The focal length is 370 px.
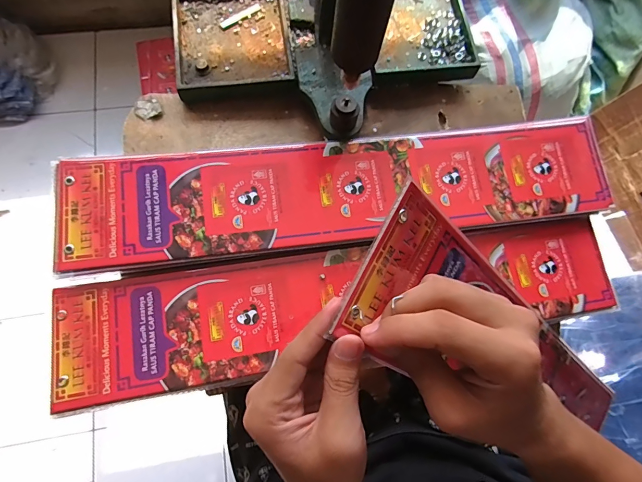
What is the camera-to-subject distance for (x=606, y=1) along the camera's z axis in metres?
1.222

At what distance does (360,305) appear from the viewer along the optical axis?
0.225 meters

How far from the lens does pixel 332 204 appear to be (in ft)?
1.259

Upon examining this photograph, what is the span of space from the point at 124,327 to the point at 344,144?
0.938 ft

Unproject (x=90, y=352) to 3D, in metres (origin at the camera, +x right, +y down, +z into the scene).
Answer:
(-0.209, 0.101, 0.337)

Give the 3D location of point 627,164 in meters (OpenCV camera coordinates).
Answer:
(0.993, -0.249, 1.175)

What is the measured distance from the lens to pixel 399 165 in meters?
0.401

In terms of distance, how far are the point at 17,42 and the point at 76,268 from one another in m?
1.306

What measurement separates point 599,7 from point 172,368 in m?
1.677

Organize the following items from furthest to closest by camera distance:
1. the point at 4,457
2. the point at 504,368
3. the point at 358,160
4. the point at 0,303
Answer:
the point at 0,303 > the point at 4,457 > the point at 358,160 > the point at 504,368

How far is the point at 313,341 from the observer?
214mm

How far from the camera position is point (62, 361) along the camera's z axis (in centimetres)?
33.3

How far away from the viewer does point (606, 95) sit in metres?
1.265

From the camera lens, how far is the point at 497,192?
0.407m

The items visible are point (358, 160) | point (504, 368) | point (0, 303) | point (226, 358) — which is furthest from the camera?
point (0, 303)

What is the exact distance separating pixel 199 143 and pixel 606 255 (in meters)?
1.414

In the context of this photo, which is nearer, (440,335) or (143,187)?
(440,335)

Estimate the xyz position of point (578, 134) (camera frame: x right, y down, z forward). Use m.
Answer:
(0.302, -0.125, 0.427)

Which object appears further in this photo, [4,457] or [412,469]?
[4,457]

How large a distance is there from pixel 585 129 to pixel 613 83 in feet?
3.756

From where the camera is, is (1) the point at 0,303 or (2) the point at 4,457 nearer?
(2) the point at 4,457

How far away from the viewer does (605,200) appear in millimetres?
418

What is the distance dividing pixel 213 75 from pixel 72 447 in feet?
3.411
